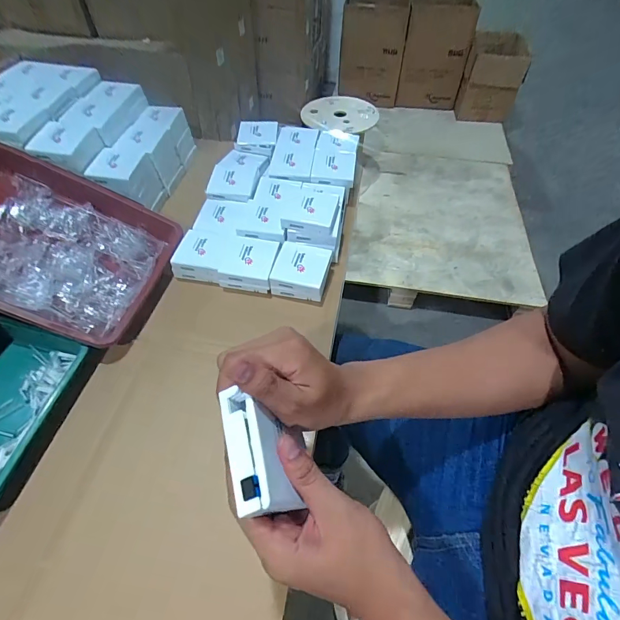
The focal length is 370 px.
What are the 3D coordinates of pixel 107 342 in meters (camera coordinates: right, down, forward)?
(-0.289, 0.046, 0.522)

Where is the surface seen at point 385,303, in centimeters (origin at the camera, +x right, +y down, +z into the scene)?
(31.8, -2.5, 153.3)

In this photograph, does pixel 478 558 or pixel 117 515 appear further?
pixel 117 515

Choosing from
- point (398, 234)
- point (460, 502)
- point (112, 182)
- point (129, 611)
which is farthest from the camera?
point (398, 234)

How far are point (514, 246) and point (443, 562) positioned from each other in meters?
1.56

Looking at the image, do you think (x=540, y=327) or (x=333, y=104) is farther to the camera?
(x=333, y=104)

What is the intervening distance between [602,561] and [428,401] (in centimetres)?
15.4

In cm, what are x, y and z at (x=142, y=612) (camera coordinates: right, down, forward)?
(-21.9, 39.5, 47.8)

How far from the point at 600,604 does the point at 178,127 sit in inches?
34.33

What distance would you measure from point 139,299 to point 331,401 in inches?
16.92

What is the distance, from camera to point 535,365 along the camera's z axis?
35.9 cm

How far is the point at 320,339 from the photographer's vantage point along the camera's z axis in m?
0.75

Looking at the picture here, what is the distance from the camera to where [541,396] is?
1.209ft

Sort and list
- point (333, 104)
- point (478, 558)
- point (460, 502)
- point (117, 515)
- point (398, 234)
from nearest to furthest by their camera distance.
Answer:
point (478, 558), point (460, 502), point (117, 515), point (333, 104), point (398, 234)

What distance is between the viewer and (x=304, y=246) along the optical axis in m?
0.62

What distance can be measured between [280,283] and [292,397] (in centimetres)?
33.7

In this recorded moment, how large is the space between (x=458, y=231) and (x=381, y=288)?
1.789 ft

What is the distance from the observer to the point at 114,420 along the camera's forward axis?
0.56 meters

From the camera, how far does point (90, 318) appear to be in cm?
55.7

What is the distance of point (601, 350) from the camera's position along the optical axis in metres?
0.30

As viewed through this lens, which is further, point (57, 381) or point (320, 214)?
point (320, 214)

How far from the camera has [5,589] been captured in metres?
0.44

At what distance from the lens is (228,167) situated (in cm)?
71.0
